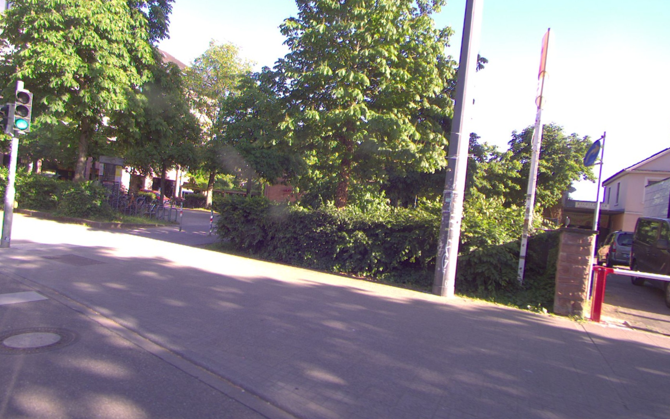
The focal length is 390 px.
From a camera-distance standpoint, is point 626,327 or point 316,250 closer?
point 626,327

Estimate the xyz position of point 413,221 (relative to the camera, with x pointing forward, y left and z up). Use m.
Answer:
(9.76, -1.96, -0.30)

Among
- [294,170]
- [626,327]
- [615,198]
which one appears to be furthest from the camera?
[615,198]

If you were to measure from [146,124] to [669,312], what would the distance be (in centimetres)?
1853

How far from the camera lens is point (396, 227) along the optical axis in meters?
9.15

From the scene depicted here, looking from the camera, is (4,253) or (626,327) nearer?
(626,327)

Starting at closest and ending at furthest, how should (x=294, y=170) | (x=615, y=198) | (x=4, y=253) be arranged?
(x=4, y=253) → (x=294, y=170) → (x=615, y=198)

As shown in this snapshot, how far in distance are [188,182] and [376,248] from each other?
5372 centimetres

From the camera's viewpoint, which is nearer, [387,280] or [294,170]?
[387,280]

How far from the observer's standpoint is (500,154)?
3275cm

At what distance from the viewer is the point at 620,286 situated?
10.8 m

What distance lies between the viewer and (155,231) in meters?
14.1

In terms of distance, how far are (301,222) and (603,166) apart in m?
6.77

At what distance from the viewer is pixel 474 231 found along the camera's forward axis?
845 cm

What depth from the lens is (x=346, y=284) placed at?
8075 mm

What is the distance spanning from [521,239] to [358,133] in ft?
15.8

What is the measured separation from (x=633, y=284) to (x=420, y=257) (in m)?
7.29

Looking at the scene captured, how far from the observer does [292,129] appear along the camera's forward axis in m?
9.27

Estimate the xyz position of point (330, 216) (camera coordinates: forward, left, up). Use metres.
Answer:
(9.62, 0.12, -0.17)

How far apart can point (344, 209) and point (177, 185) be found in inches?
2300

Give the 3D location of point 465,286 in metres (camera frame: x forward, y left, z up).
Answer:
(8.56, -2.85, -1.63)

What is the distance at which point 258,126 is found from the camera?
26.9 meters

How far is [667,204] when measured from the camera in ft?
64.2
